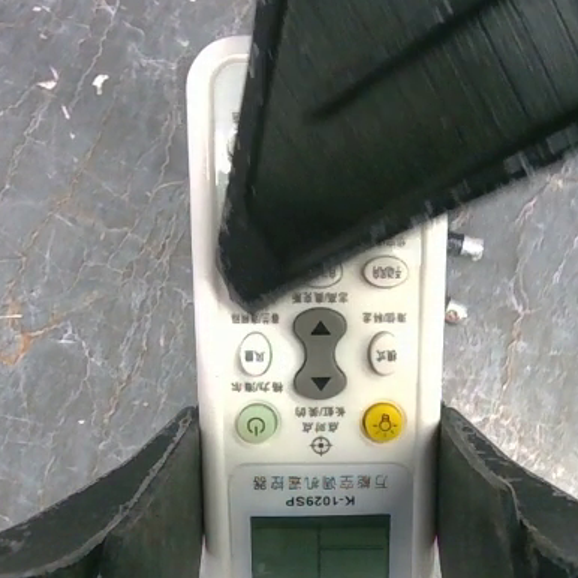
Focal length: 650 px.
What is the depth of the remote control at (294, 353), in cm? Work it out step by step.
Physical span ≈ 4.7 cm
Edge pixels: (198, 357), (441, 349)
Apparent span = √((441 − 198)² + (357 − 349)²) = 243 px
Distance from the camera = focal length × physical span ÷ apparent span = 650 × 4.7 ÷ 243 = 12.6 cm
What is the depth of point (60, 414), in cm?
28.9
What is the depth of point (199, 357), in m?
0.126
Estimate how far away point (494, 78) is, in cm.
8.9
